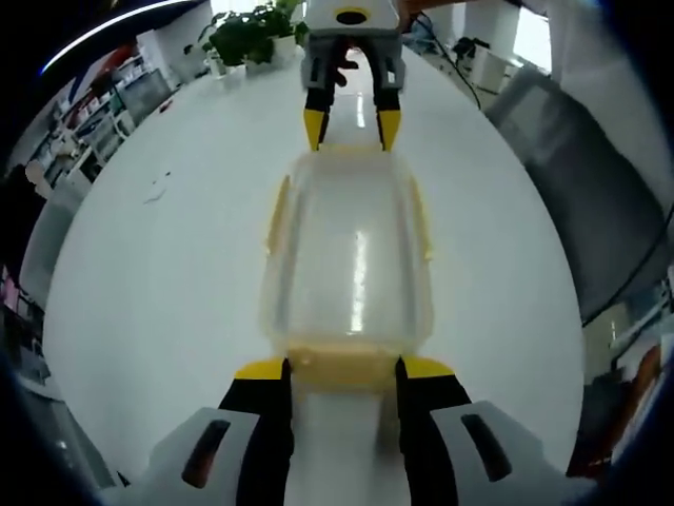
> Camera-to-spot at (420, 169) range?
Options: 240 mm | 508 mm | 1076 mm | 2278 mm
240 mm
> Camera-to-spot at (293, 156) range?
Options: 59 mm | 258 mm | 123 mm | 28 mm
258 mm
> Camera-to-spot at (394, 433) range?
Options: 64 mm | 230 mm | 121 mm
121 mm
